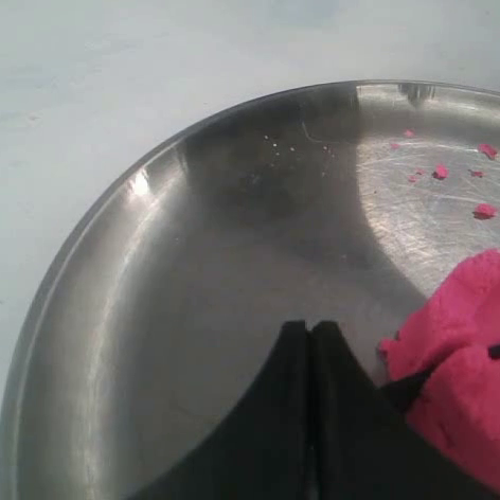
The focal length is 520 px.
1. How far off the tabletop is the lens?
The camera is at 141 mm.
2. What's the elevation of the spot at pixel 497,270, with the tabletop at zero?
It's 35 mm up.
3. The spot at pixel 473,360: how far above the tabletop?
Its height is 37 mm.
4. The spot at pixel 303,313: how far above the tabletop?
It's 0 mm up.
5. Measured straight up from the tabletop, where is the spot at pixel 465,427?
Its height is 32 mm.
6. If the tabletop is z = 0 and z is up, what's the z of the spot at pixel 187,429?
It's 0 mm up.
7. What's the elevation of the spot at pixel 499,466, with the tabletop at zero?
Its height is 33 mm.
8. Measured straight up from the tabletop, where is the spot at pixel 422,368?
Its height is 28 mm.
